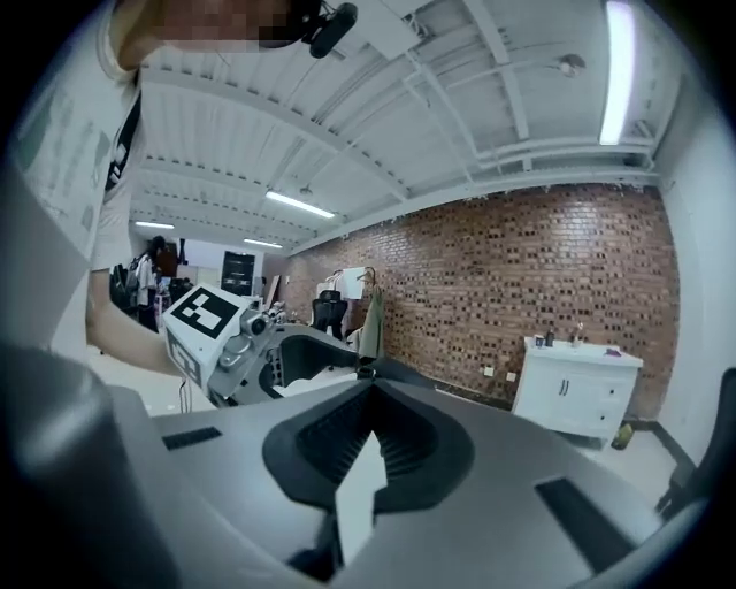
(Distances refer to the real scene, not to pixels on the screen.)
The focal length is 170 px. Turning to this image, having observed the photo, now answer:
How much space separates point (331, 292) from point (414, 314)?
3.989 feet

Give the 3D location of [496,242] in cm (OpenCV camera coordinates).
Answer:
(140.3, -60.2, 166.6)

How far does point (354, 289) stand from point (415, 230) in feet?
4.195

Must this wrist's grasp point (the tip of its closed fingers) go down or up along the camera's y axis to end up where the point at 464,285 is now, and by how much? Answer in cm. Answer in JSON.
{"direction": "up", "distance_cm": 16.8}

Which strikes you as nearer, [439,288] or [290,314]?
[439,288]

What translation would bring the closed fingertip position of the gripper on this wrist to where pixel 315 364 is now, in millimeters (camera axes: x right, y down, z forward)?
(-63, 34, 99)

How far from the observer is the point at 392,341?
2601mm

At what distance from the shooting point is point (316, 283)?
4549 mm

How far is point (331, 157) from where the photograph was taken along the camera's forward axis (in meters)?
1.968

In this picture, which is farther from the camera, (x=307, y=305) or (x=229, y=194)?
(x=307, y=305)

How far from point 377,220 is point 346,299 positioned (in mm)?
1574

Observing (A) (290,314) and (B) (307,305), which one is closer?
(B) (307,305)

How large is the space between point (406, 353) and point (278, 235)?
5254 mm

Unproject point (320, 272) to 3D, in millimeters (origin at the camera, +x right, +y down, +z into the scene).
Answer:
(-1353, -621, 4462)

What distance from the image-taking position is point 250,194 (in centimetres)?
276.5

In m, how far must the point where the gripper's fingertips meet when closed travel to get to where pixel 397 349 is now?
2.571

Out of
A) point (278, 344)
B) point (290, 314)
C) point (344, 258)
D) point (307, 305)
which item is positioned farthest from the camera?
point (290, 314)

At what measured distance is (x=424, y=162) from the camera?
1.935 meters

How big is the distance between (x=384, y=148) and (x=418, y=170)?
60.4 cm

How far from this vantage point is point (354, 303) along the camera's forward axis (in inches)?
126.30

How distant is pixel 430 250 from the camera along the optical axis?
2275mm

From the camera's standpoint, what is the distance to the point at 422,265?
2346mm

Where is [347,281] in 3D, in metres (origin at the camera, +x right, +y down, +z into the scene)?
(-0.378, -0.229, 2.752)

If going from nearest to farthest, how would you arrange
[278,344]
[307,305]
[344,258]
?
1. [278,344]
2. [344,258]
3. [307,305]

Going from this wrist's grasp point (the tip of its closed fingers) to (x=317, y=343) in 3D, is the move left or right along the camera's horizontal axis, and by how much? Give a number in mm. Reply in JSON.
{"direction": "left", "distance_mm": 57}

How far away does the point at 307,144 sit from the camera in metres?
1.716

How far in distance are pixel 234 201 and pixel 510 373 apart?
18.105ft
